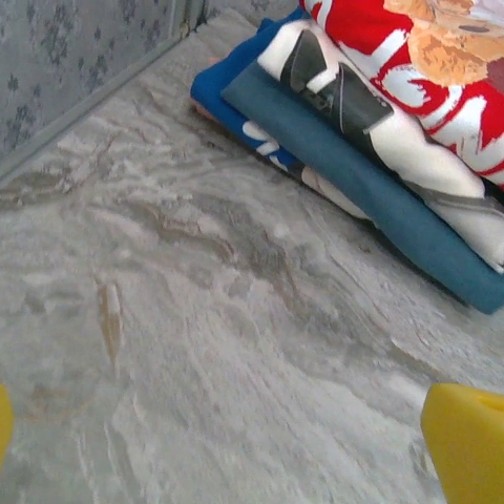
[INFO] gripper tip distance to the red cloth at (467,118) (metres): 0.237
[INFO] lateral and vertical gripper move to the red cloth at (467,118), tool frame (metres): 0.147 right and 0.040 up
